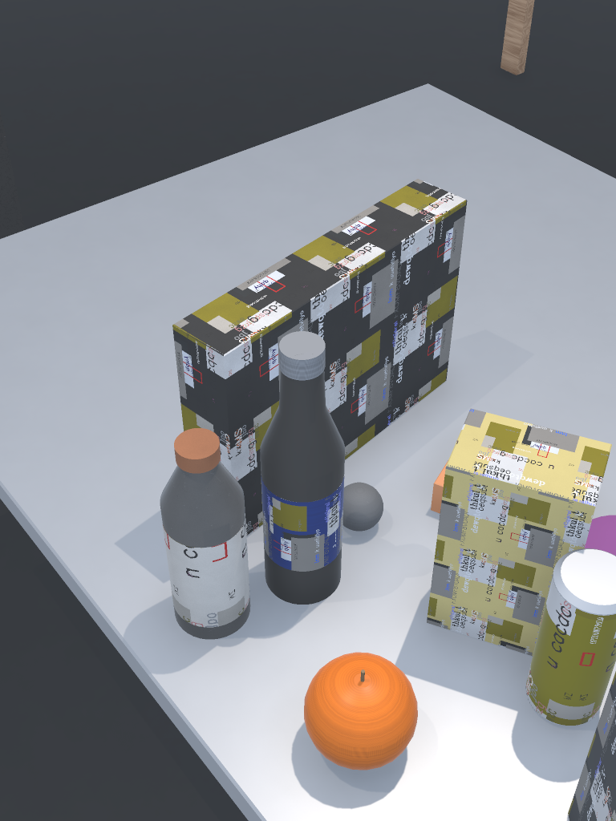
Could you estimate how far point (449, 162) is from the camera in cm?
133.1

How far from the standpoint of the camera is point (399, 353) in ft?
3.006

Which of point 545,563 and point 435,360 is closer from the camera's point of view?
point 545,563

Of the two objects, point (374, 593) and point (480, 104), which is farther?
point (480, 104)

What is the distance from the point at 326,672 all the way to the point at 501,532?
0.488 feet

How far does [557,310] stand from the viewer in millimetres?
1098

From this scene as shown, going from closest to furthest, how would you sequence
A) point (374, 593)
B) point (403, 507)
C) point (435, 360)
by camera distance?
point (374, 593) < point (403, 507) < point (435, 360)

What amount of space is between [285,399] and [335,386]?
16.5 centimetres

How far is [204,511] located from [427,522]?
24.3 cm

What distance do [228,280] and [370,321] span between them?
1.059 ft

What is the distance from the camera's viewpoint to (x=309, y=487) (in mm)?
728

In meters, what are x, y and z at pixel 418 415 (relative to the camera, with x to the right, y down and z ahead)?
(0.102, 0.005, 0.977)

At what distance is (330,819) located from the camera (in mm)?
686

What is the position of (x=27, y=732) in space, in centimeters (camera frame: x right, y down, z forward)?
(-39.0, 44.8, 147.1)

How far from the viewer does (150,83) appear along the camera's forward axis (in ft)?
9.869

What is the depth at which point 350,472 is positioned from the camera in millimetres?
921

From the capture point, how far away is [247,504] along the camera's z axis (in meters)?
0.842
